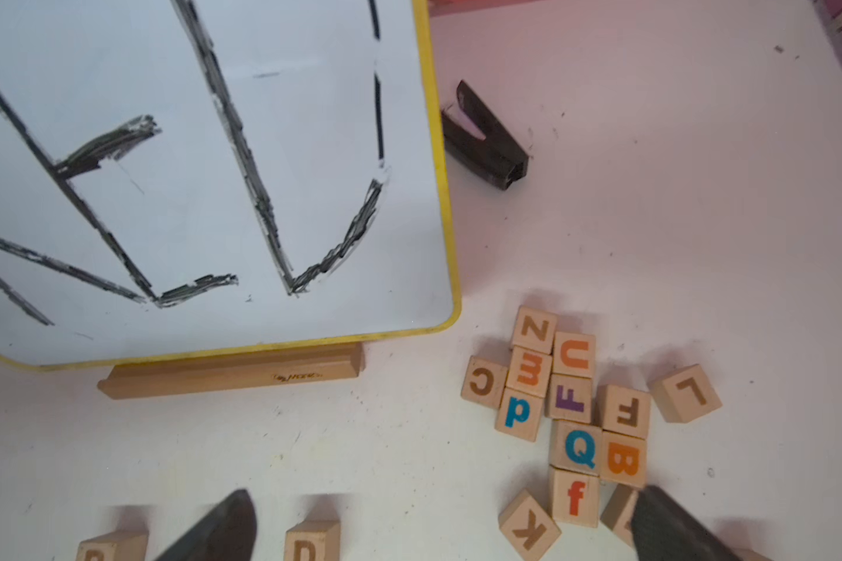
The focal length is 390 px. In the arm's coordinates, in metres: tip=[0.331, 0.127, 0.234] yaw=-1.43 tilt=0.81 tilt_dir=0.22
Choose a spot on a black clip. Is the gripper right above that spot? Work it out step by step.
Black clip: at (483, 147)
Spot straight below the gripper: (477, 458)
Offset right in the image ≈ 0.011 m
Offset up in the image ≈ 0.248 m
Image right, in the arm's axes = (cos(yaw), sin(yaw)) = (cos(-1.43), sin(-1.43)) = (0.140, -0.990)
Image up, in the arm's axes = (-sin(yaw), cos(yaw)) = (0.990, 0.140)
Move = offset right × image right + offset up × image up = 0.011 × (0.140, -0.990) + 0.248 × (0.990, 0.140) = (0.247, 0.024) m
New position = tip + move = (0.331, 0.127) + (0.247, 0.024) = (0.578, 0.151) m
Distance to move = √(0.247² + 0.024²) = 0.248 m
Lined up (within 0.02 m)? 0.248 ≥ 0.02, so no
